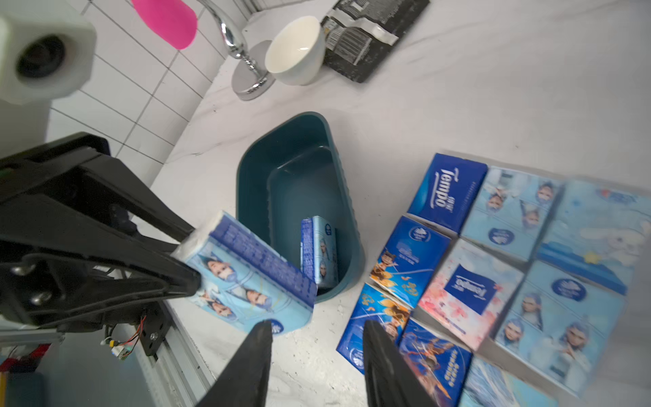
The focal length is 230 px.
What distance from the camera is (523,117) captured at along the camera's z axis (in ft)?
0.82

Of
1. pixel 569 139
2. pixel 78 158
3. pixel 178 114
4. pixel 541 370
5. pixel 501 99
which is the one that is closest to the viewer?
pixel 78 158

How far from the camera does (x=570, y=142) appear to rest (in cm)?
22.4

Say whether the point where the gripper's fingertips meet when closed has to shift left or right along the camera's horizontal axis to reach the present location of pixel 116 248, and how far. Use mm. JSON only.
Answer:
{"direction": "left", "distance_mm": 85}

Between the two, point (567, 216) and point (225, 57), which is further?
point (225, 57)

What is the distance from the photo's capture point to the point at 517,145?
0.24 meters

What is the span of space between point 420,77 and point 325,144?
165 mm

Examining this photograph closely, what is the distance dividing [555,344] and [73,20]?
32.5 cm

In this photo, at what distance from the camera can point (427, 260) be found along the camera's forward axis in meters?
0.23

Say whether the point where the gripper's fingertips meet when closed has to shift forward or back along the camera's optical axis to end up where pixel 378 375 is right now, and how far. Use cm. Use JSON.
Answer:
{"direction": "back", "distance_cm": 2.3}

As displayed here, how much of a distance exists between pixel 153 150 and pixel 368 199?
2.070ft

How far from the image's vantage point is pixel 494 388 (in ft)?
0.57

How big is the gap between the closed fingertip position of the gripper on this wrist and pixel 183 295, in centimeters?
6.8

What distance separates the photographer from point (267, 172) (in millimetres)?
400

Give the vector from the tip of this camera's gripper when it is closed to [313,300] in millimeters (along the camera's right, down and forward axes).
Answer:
(-2, 3, 40)

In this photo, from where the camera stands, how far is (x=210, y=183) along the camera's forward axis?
1.662 ft

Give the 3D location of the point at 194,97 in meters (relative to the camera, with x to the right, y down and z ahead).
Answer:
(-0.351, -0.288, 0.662)

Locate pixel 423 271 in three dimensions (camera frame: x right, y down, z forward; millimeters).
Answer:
(106, 63, 224)

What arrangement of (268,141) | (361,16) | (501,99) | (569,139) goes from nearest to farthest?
1. (569,139)
2. (501,99)
3. (268,141)
4. (361,16)

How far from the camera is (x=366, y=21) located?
0.39 meters

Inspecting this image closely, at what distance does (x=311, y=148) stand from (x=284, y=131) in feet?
0.17

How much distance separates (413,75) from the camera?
339 millimetres

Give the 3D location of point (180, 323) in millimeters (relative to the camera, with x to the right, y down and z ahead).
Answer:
(-240, 200, 406)

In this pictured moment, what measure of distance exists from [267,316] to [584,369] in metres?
0.22

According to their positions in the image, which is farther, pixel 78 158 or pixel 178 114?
pixel 178 114

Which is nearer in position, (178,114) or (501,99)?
(501,99)

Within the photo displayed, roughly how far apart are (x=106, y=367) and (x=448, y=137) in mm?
733
